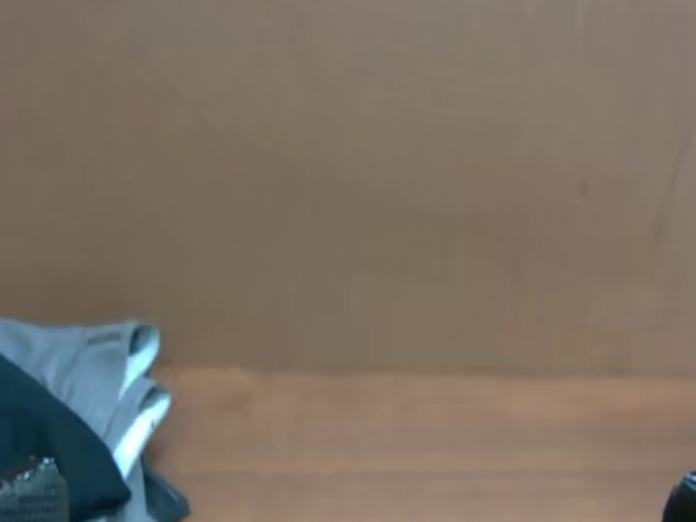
(1) Is the brown cardboard wall at [427, 137] set back farther from the camera than the spot at [219, 355]? Answer in JSON.
Solution: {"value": false}
(2) From the viewpoint of this shot, is the spot at [535, 256] under 300 mm away? Answer in JSON.
Solution: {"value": false}
(3) So how far is the spot at [404, 137] from the spot at [75, 491] in mm? Answer in JSON.
Solution: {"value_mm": 401}
